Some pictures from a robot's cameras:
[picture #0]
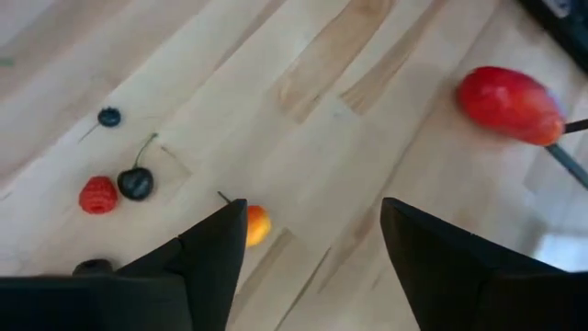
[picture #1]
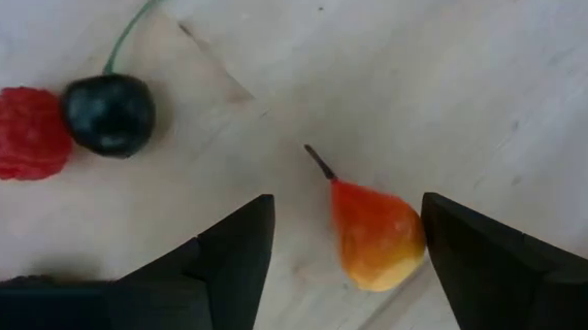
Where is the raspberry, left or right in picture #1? Left.
